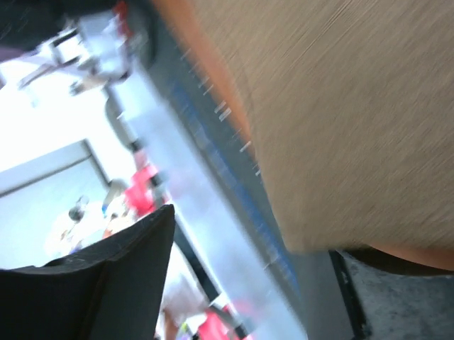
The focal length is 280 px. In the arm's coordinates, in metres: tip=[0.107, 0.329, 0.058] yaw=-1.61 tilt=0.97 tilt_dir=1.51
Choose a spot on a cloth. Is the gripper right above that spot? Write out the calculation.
Cloth: at (344, 120)
Where the gripper would land: (302, 166)
Gap right in the picture ~ 0.021 m
Gap up in the picture ~ 0.054 m
Picture right, in the arm's axes = (cos(yaw), sin(yaw)) = (cos(-1.61), sin(-1.61)) = (-0.039, -0.999)
Picture up, in the arm's axes = (-sin(yaw), cos(yaw)) = (0.999, -0.039)
Move = gap right * picture right + gap up * picture up = 0.021 * (-0.039, -0.999) + 0.054 * (0.999, -0.039) = (0.053, -0.023) m
Target = tip + move = (0.107, 0.329) + (0.053, -0.023) = (0.160, 0.306) m
Length of the move = sqrt(0.053**2 + (-0.023)**2) = 0.058 m
Lined up (within 0.02 m)? 0.058 >= 0.02, so no
